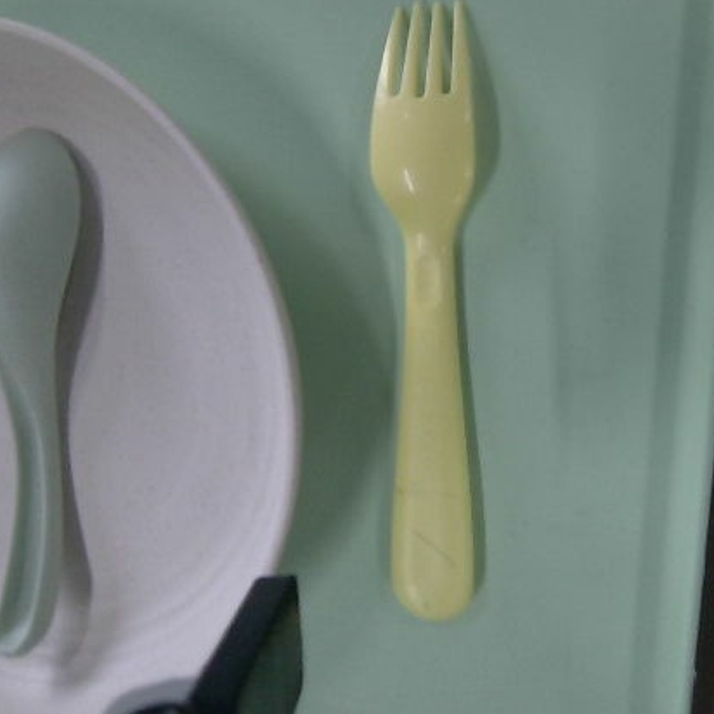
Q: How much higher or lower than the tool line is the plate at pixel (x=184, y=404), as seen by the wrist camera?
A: 0.022 m up.
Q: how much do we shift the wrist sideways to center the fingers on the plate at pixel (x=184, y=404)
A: 0.094 m left.
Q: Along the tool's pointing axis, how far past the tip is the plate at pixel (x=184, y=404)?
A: Approx. 0.064 m.
